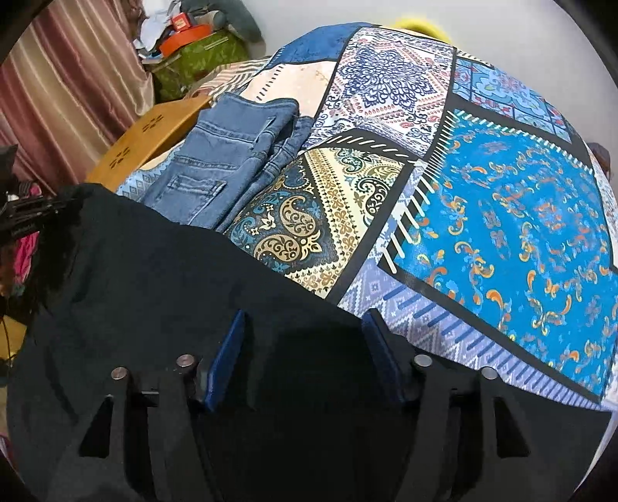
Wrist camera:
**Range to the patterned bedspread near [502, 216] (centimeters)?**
12.7 centimeters

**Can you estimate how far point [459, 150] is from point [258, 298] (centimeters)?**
23.4 centimeters

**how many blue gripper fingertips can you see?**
two of them

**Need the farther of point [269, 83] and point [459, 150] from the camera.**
point [269, 83]

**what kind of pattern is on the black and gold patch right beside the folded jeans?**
paisley swirls

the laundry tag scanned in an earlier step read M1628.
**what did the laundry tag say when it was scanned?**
the laundry tag said M1628.

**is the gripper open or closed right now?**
it's open, with its fingers spread apart.

